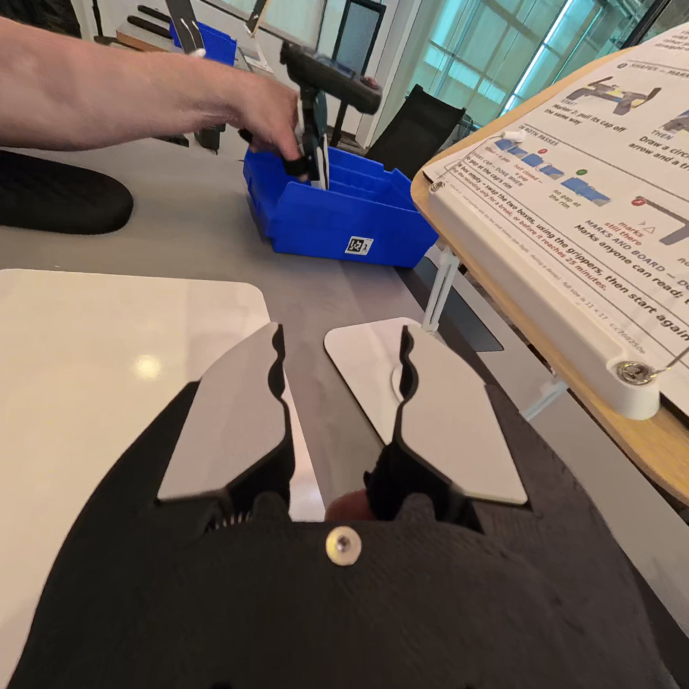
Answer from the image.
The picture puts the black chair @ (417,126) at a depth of 1.187 m.
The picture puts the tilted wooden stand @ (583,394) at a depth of 0.149 m.
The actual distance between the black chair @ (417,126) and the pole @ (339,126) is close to 0.712 m.
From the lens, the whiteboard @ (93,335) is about 0.237 m away.
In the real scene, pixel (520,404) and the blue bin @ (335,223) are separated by 0.345 m, point to point.
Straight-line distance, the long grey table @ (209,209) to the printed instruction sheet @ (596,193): 0.452 m.
